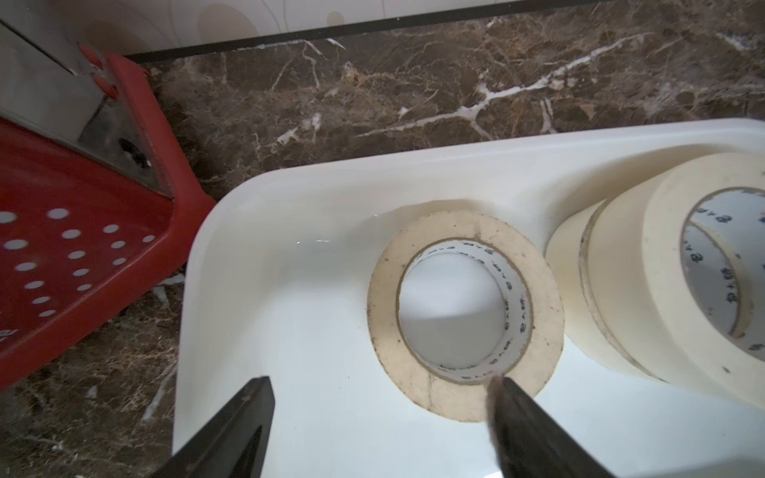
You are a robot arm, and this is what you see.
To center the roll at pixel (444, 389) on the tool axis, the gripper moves 3.6 centimetres to the right and 5.0 centimetres down.
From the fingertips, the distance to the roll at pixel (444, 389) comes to 7.1 centimetres.
